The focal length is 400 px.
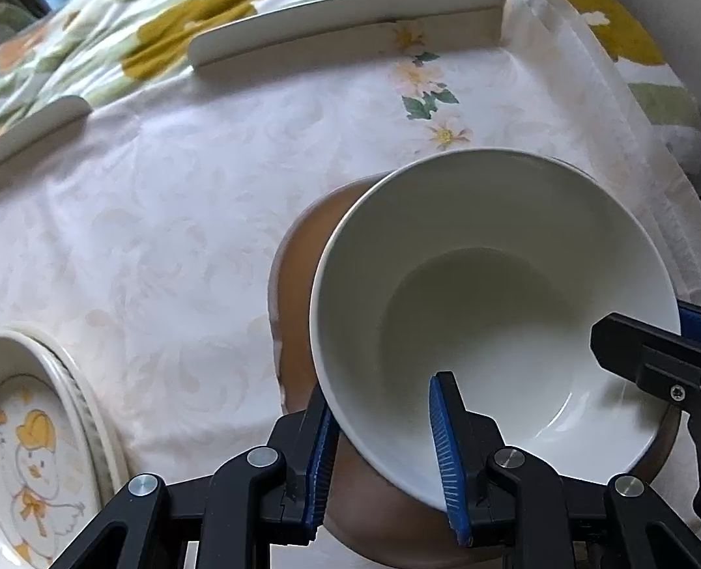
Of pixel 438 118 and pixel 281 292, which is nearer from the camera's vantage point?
pixel 281 292

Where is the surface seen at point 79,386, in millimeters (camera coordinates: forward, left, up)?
(172, 144, -53)

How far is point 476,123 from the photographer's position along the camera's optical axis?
23.1cm

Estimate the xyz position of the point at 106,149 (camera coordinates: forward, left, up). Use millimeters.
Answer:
(263, 196, 105)

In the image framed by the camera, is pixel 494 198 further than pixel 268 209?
No

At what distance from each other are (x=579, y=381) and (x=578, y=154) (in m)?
0.161

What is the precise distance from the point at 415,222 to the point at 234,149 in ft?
0.543

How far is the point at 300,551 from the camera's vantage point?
0.166 meters

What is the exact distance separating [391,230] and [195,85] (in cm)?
23.7

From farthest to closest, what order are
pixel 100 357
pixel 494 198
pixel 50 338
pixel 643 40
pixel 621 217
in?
pixel 643 40 → pixel 100 357 → pixel 50 338 → pixel 494 198 → pixel 621 217

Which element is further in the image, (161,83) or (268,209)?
(161,83)

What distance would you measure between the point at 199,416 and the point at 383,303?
0.411 feet

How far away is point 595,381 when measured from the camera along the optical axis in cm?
11.7

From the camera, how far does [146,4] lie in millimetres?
638

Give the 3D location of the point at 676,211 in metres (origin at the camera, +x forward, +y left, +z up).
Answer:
(0.156, -0.169, 0.039)

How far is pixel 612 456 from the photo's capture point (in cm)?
9.2

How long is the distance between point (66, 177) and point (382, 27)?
278 mm

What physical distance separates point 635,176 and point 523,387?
144 millimetres

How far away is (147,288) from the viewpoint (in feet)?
0.726

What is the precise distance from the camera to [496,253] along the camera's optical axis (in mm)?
142

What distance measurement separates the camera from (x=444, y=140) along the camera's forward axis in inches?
9.02

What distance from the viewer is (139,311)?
0.712 feet

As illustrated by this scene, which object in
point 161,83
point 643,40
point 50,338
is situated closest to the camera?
point 50,338
